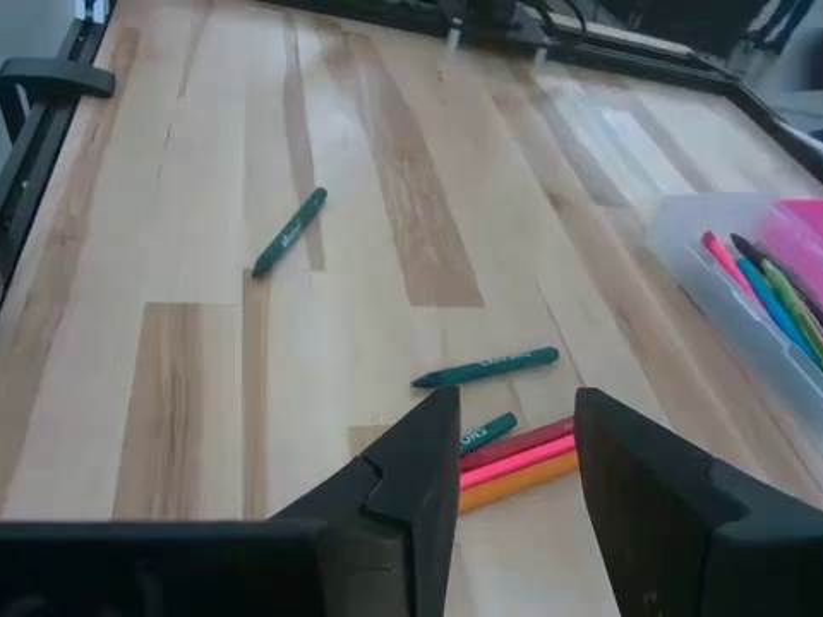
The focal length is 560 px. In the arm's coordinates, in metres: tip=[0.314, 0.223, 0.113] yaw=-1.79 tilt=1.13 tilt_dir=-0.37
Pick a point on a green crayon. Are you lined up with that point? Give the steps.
Green crayon: pixel (477, 437)
Where the gripper would land if it went straight down: (387, 603)
Error right in the picture: about 0.035 m
Error up in the picture: about 0.074 m
Picture right, in the arm's axes = (cos(yaw), sin(yaw)) = (cos(-1.79), sin(-1.79)) = (-0.217, -0.976)
Picture up, in the arm's axes = (-sin(yaw), cos(yaw)) = (0.976, -0.217)
Move = error right * picture right + error up * picture up = 0.035 * (-0.217, -0.976) + 0.074 * (0.976, -0.217) = (0.065, -0.050) m
Target = tip + move = (0.314, 0.223) + (0.065, -0.050) = (0.379, 0.173) m
Length of the move = sqrt(0.065^2 + (-0.050)^2) = 0.082 m
Lined up (within 0.02 m)? 0.082 >= 0.02, so no
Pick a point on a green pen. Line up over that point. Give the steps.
Green pen: pixel (287, 237)
Where the gripper would land if it went straight down: (387, 603)
Error right in the picture: about -0.075 m
Error up in the picture: about 0.185 m
Picture right, in the arm's axes = (cos(yaw), sin(yaw)) = (cos(-1.79), sin(-1.79)) = (-0.217, -0.976)
Picture up, in the arm's axes = (-sin(yaw), cos(yaw)) = (0.976, -0.217)
Move = error right * picture right + error up * picture up = -0.075 * (-0.217, -0.976) + 0.185 * (0.976, -0.217) = (0.197, 0.033) m
Target = tip + move = (0.314, 0.223) + (0.197, 0.033) = (0.511, 0.256) m
Length of the move = sqrt(0.197^2 + 0.033^2) = 0.200 m
Lined up already (within 0.02 m)? 0.200 >= 0.02, so no
